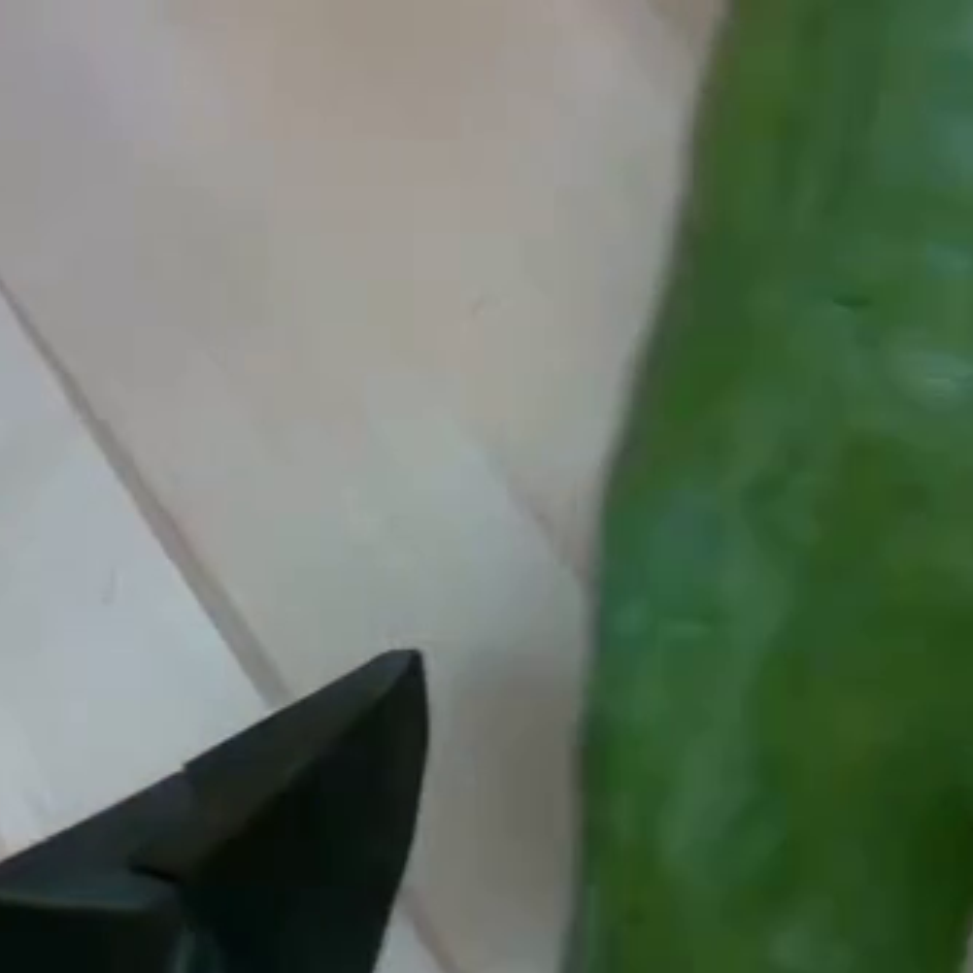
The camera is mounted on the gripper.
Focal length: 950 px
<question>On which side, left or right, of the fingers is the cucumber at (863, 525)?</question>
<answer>right</answer>
